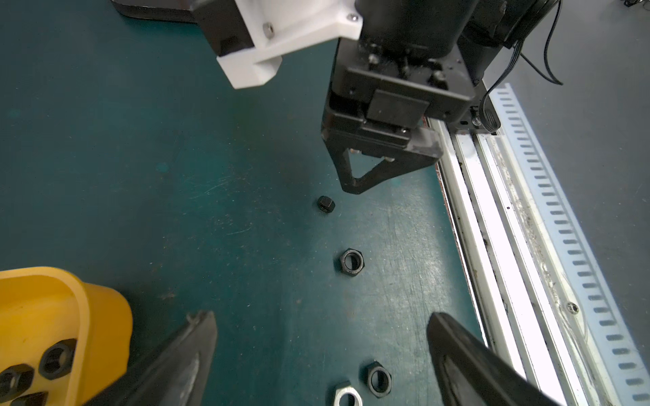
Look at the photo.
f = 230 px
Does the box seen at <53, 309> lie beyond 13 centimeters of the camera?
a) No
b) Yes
b) Yes
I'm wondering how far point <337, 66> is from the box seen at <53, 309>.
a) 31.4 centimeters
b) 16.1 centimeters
a) 31.4 centimeters
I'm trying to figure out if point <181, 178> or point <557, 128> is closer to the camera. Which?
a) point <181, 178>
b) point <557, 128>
a) point <181, 178>
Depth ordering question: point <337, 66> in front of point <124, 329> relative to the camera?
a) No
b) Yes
b) Yes
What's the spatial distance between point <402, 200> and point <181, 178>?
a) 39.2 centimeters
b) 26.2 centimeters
b) 26.2 centimeters
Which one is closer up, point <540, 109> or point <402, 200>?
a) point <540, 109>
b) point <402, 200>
b) point <402, 200>
